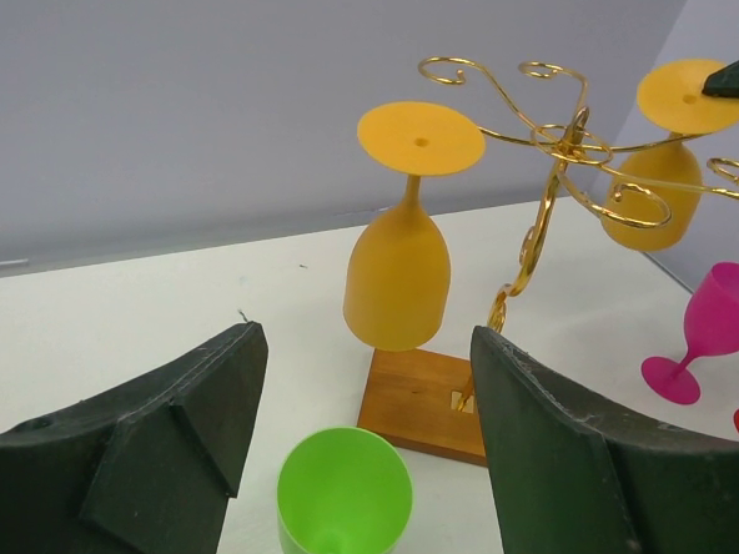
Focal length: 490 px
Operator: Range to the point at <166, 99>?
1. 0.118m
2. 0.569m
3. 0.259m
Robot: 2. 0.569m
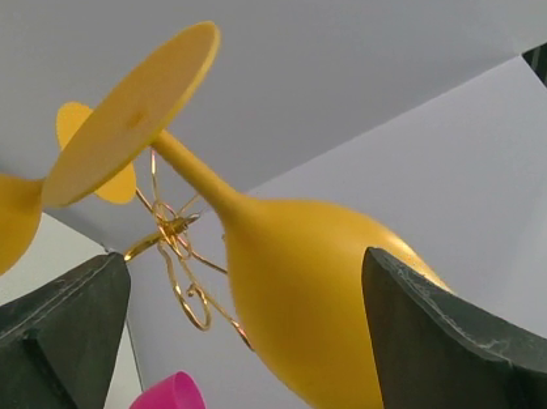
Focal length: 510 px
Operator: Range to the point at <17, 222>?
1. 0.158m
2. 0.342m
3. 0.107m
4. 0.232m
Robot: 2. 0.342m
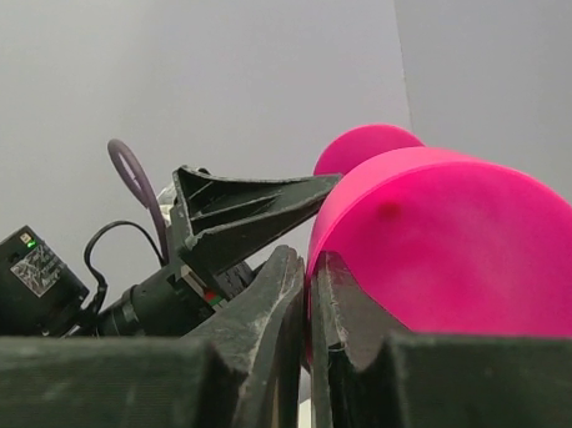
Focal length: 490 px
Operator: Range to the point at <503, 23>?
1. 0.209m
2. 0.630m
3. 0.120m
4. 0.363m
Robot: 2. 0.630m
